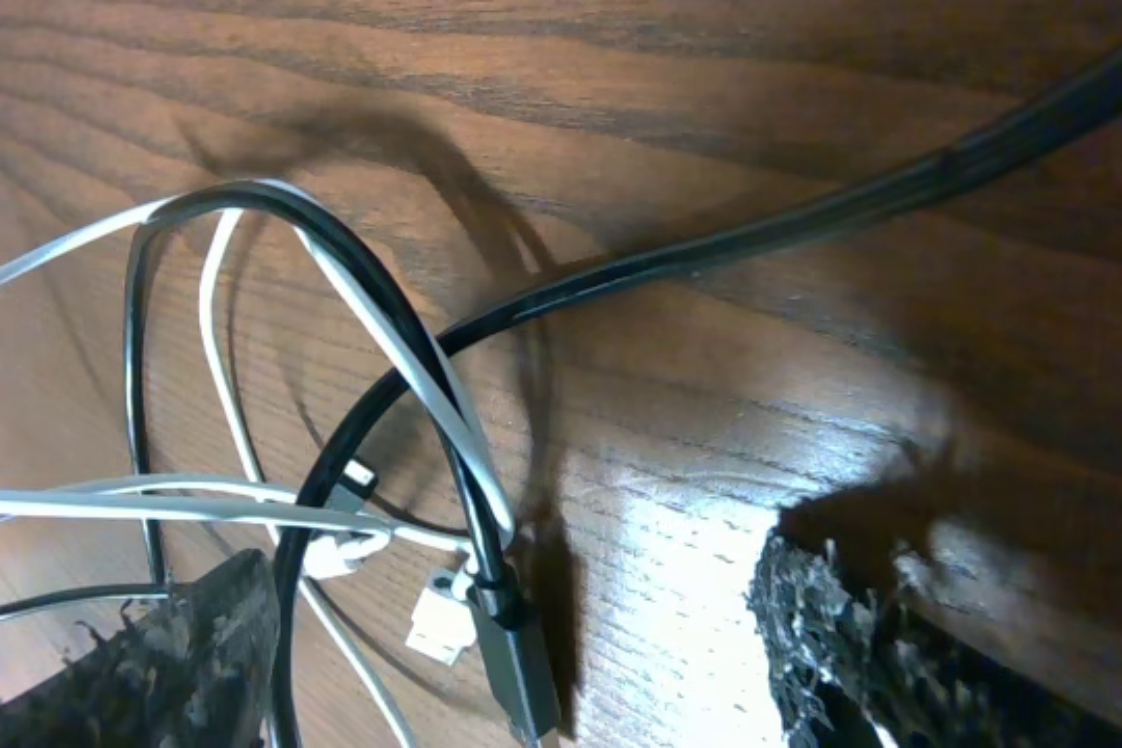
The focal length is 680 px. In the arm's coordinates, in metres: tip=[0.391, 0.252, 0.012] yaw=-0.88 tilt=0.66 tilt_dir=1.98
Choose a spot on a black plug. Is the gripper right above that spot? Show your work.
Black plug: at (508, 624)
Where the gripper would land: (602, 543)
Error right in the image ≈ -0.011 m
Error up in the image ≈ -0.015 m
Image right, in the arm's axes = (cos(yaw), sin(yaw)) = (cos(-0.88), sin(-0.88)) = (0.637, -0.771)
Image up, in the arm's axes = (-sin(yaw), cos(yaw)) = (0.771, 0.637)
Move = error right × image right + error up × image up = -0.011 × (0.637, -0.771) + (-0.015) × (0.771, 0.637) = (-0.019, -0.001) m
New position = tip + move = (0.391, 0.252) + (-0.019, -0.001) = (0.372, 0.251) m
Distance to move = √((-0.019)² + (-0.001)²) = 0.019 m
Lined up (within 0.02 m)? 0.019 < 0.02, so yes
